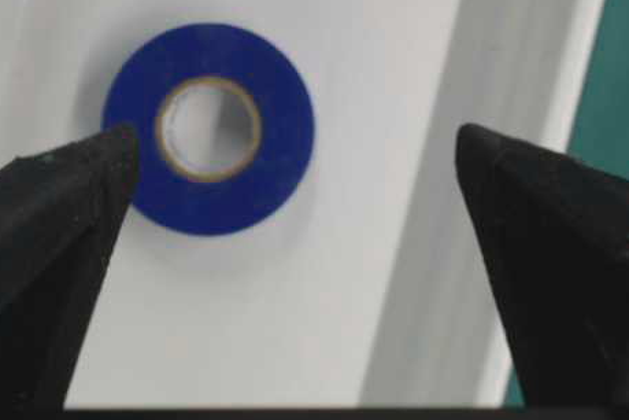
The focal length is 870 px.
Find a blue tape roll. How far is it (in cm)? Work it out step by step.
Position in the image: (232, 54)
Opposite edges: (175, 29), (250, 226)
Size in the image = √((250 - 175)² + (226 - 29)²) = 211 px
True size ≈ 7.3 cm
Distance from the camera = focal length · true size / size in the image = 870 · 7.3 / 211 = 30.1 cm
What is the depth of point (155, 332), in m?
0.32
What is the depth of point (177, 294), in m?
0.32
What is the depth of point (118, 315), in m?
0.32
